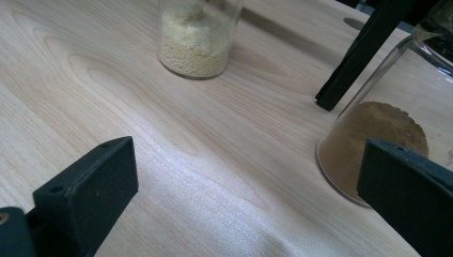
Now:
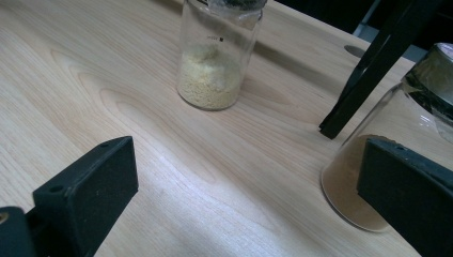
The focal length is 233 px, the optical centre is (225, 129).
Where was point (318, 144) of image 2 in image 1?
[314, 115]
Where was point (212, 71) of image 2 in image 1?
[195, 32]
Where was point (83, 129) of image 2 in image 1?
[47, 96]
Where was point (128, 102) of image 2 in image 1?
[102, 68]
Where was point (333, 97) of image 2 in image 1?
[331, 69]
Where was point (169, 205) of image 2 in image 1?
[143, 179]
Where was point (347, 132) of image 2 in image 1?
[344, 103]
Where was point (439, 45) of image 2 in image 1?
out of view
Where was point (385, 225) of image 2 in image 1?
hidden
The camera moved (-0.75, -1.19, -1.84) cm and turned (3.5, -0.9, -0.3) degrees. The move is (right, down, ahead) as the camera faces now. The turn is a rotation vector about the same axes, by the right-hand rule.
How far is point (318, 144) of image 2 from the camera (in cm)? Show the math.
Match in image 1: (314, 115)
Lens distortion: small
Corrected for the turn = (314, 115) rotated by (-3.5, 0.9, 0.3) degrees = (318, 130)
Parallax in y = 130 - 144 = -14 px
Pixels from centre = 130 - 129 = 1 px
Depth = (focal length * move down - pixels from centre * move ahead) / parallax = (233 * (-1.19) - 1 * (-1.84)) / (-14) = (-277.27 - (-1.84)) / (-14) = -275.43 / (-14) = 19.7 cm
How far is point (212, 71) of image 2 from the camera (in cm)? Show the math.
Match in image 1: (195, 32)
Lens distortion: small
Corrected for the turn = (195, 32) rotated by (-3.5, 0.9, 0.3) degrees = (200, 48)
Parallax in y = 48 - 71 = -23 px
Pixels from centre = 48 - 129 = -81 px
Depth = (focal length * move down - pixels from centre * move ahead) / parallax = (233 * (-1.19) - (-81) * (-1.84)) / (-23) = (-277.27 - 149.04) / (-23) = -426.31 / (-23) = 18.5 cm
